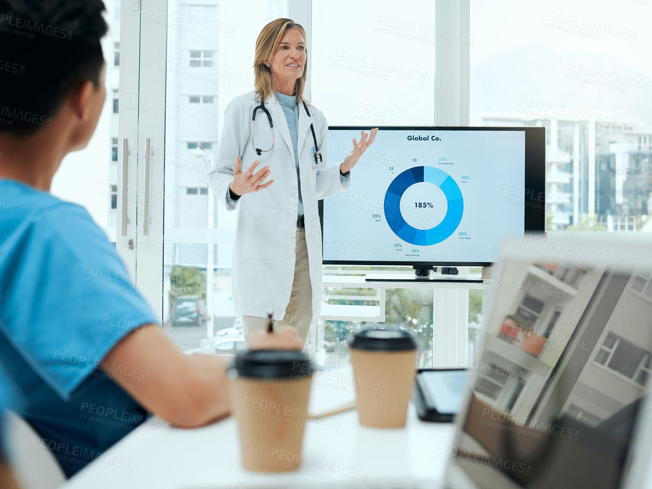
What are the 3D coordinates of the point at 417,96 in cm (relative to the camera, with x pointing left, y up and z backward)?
(-50, 81, -289)

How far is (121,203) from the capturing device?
8.85ft

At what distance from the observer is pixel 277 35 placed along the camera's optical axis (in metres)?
2.35

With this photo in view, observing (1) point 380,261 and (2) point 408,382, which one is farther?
(1) point 380,261

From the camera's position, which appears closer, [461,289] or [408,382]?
[408,382]

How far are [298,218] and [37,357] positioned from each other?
181 centimetres

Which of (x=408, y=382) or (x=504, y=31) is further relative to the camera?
(x=504, y=31)

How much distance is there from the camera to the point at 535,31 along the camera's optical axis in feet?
9.63

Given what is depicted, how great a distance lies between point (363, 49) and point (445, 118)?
0.58m

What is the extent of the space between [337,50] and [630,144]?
1675 mm

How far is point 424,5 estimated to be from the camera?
9.45 ft

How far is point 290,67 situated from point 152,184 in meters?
0.96

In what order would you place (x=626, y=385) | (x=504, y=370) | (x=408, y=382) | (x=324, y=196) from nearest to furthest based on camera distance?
(x=626, y=385)
(x=504, y=370)
(x=408, y=382)
(x=324, y=196)

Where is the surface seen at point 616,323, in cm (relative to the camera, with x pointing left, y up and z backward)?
(-21, -6, -39)

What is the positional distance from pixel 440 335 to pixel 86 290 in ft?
7.98

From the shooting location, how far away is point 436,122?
289 centimetres

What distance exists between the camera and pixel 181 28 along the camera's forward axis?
2.85m

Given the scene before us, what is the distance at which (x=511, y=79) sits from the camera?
2927 mm

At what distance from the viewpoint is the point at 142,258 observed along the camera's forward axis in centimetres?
277

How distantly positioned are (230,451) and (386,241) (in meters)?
2.07

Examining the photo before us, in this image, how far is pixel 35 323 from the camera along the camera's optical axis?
60 cm

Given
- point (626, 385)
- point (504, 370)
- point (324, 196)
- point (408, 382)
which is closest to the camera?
point (626, 385)

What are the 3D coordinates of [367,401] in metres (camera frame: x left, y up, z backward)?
(-0.05, -0.20, -0.69)
